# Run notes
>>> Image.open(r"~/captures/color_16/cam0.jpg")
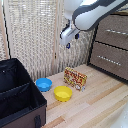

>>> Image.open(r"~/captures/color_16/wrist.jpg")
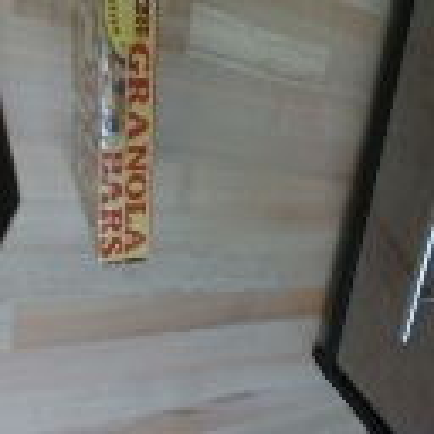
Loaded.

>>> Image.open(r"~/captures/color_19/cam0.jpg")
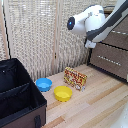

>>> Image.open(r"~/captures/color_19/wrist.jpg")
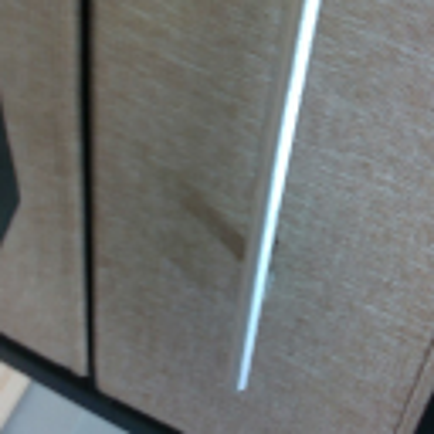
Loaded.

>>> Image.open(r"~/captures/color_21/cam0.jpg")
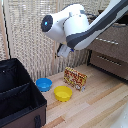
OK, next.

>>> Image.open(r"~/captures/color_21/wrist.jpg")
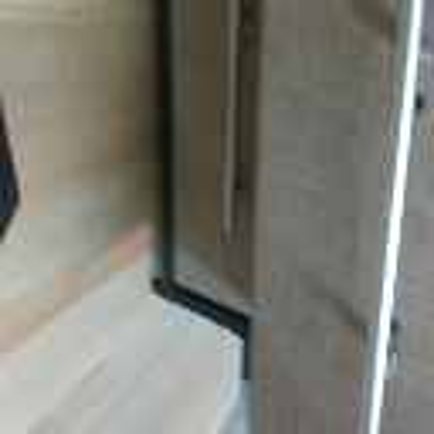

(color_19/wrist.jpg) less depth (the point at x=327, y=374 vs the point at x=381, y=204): the point at x=381, y=204
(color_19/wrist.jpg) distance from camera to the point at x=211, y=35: 17.9 centimeters
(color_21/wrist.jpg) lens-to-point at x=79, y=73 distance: 44.4 centimeters
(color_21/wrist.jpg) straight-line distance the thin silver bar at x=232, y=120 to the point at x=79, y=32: 17.5 centimeters
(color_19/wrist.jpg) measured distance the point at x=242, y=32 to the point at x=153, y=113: 5.2 centimeters
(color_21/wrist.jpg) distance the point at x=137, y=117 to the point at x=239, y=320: 23.6 centimeters
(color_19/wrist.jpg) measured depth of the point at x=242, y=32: 17.6 centimeters
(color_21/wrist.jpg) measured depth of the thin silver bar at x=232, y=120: 47.9 centimeters
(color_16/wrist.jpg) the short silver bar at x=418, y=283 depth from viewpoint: 45.9 centimeters
